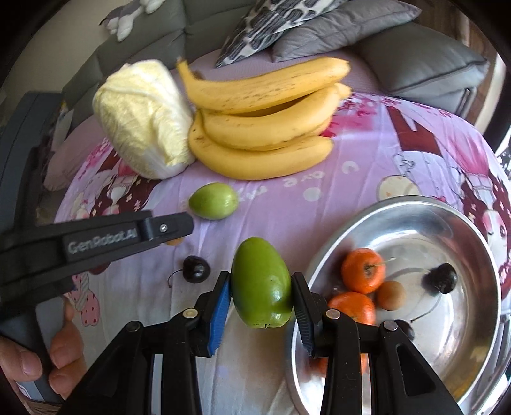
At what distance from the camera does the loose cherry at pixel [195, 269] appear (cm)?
17.6 cm.
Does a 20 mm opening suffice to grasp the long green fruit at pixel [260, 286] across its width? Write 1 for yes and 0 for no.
0
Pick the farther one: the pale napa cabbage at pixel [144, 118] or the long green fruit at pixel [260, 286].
The pale napa cabbage.
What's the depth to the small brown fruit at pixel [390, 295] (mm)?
123 mm.
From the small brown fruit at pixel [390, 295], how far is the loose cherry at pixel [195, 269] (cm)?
17.3 cm.
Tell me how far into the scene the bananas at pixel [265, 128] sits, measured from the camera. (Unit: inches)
7.0 in.
